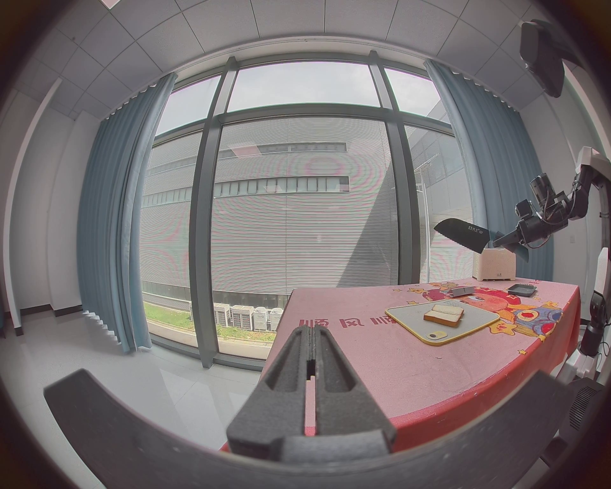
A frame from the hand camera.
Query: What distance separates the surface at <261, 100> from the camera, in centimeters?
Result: Approximately 114.6 centimeters.
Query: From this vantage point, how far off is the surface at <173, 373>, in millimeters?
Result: 764 millimeters from the camera.
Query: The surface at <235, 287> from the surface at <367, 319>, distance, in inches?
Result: Just about 40.5 inches.
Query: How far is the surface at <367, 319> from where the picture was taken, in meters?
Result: Looks like 0.355 meters.
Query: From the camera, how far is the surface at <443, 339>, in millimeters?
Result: Close to 217 millimeters.
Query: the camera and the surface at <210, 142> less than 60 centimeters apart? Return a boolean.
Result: false
